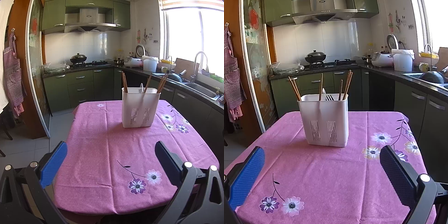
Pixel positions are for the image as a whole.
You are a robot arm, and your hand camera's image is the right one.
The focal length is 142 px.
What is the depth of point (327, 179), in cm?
32.1
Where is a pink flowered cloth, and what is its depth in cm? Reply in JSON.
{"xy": [321, 183], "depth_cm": 31.3}
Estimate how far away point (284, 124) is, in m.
0.640
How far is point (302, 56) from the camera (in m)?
2.275
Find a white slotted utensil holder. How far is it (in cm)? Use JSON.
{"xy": [324, 118], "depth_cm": 40.7}
